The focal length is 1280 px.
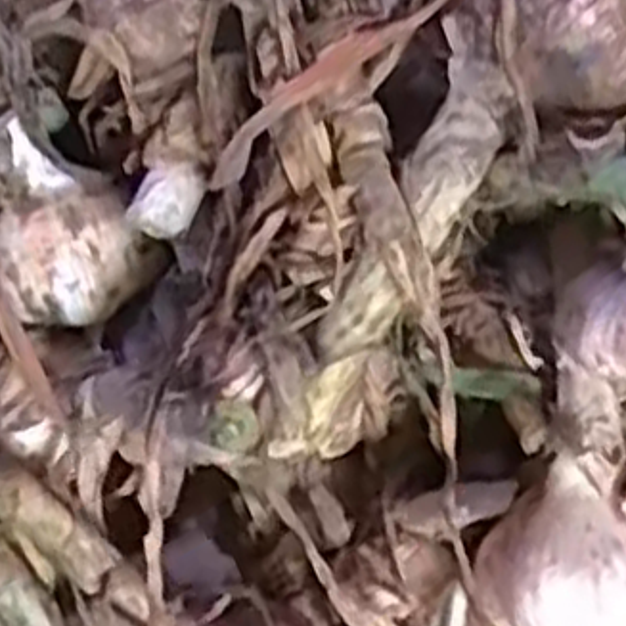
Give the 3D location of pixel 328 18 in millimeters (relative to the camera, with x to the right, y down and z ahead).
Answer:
(4, -85, 369)

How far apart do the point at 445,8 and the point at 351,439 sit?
6.56 inches

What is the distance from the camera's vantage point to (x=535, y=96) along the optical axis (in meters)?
0.34

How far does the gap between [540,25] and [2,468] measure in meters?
0.20

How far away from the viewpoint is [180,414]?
1.092ft

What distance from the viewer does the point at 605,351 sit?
363mm

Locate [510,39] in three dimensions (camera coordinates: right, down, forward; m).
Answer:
(0.052, -0.073, 0.338)

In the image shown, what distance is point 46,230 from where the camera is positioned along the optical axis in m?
0.40

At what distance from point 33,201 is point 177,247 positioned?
0.152 feet

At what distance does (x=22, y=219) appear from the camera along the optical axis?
0.40 m

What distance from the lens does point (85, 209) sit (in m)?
0.40

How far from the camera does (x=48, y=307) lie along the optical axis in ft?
1.32

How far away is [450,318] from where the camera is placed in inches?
16.83

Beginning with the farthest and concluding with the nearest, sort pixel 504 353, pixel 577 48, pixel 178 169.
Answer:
pixel 504 353, pixel 178 169, pixel 577 48

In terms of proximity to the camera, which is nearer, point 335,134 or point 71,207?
point 335,134

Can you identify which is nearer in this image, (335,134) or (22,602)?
(335,134)

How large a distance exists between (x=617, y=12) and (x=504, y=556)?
0.17 m

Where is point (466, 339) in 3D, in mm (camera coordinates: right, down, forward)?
(52, 9, 430)

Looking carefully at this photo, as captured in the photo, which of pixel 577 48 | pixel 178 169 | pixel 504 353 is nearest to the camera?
pixel 577 48

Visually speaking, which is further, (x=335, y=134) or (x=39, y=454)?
(x=39, y=454)

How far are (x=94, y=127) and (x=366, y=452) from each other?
148mm

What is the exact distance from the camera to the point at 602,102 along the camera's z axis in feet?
1.13

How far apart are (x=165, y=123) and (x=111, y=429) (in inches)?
3.74
